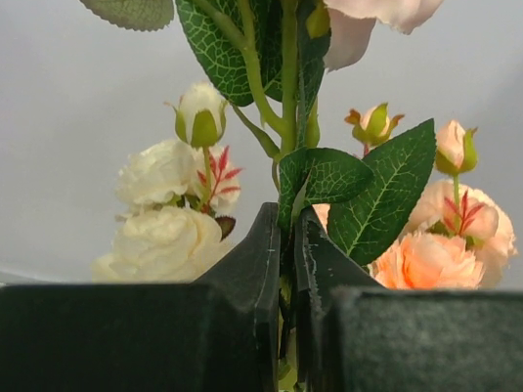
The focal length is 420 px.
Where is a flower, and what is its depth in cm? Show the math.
Position in the image: (167, 245)
Opposite edges: (112, 244), (227, 243)
Size in the image = sqrt((227 - 112)^2 + (244 - 243)^2) = 115 px
True size ≈ 6.1 cm
Distance from the camera = focal length * true size / size in the image = 420 * 6.1 / 115 = 22.3 cm
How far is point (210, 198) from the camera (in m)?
0.248
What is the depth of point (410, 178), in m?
0.135
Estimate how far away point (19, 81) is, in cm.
60.1
